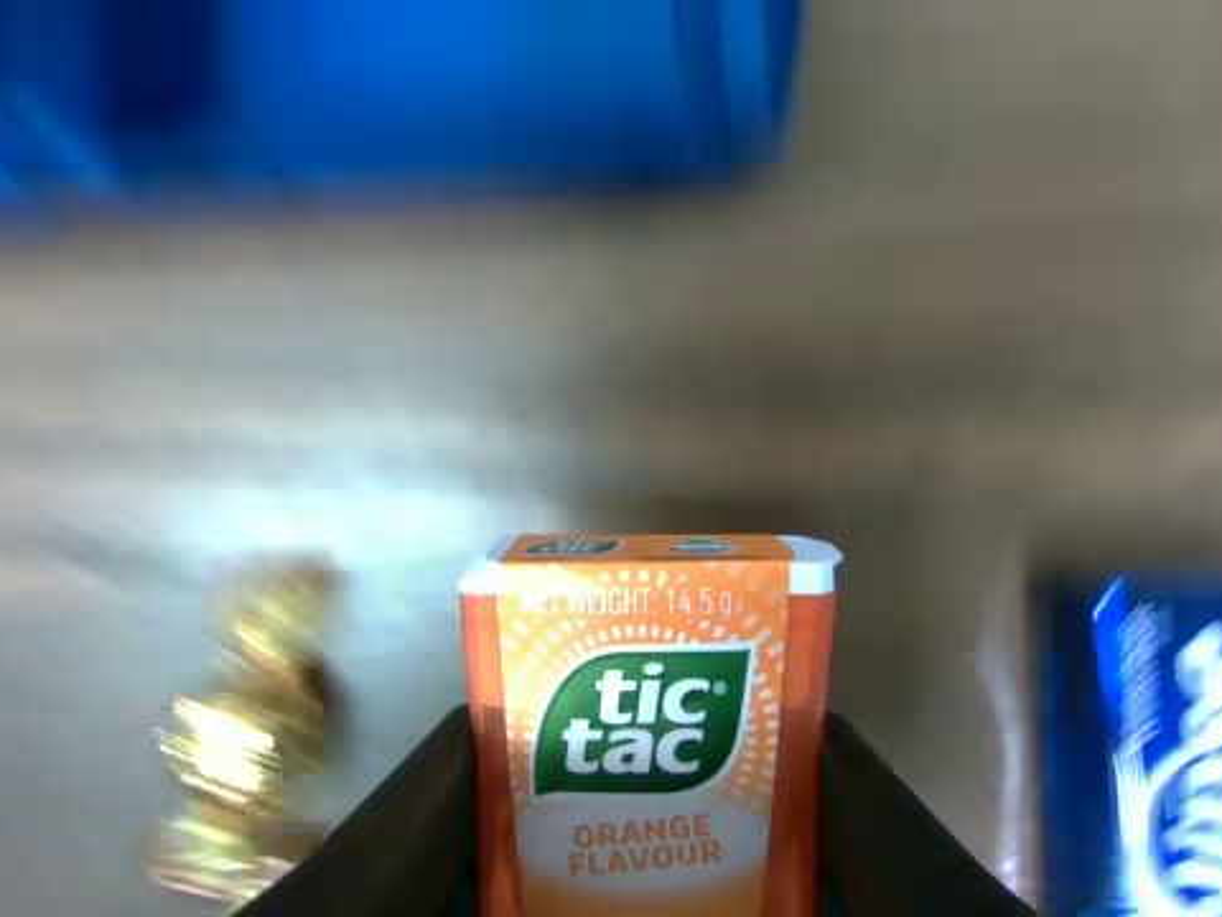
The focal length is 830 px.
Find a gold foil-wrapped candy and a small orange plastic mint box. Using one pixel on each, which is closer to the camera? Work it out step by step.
Gold foil-wrapped candy: pixel (245, 734), depth ~ 15.2 cm
Small orange plastic mint box: pixel (645, 638), depth ~ 6.9 cm
Depths: 6.9 < 15.2
Closer to the camera: small orange plastic mint box
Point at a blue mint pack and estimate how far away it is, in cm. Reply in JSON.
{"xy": [1185, 658], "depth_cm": 14.2}
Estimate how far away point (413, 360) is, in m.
0.160
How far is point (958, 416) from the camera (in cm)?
16.7
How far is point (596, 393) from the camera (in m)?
0.162
